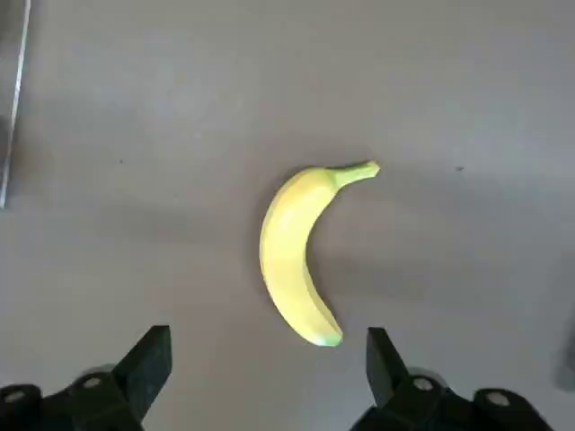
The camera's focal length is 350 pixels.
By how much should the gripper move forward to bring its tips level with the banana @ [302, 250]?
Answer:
0.142 m
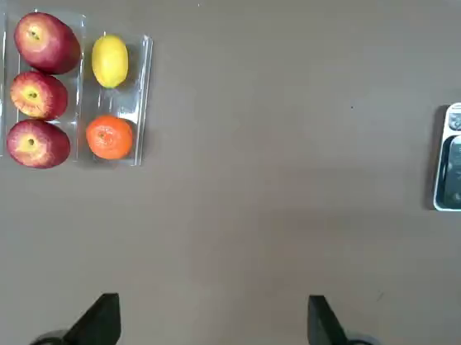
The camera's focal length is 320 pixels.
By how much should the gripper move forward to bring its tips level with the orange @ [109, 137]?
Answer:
0.381 m
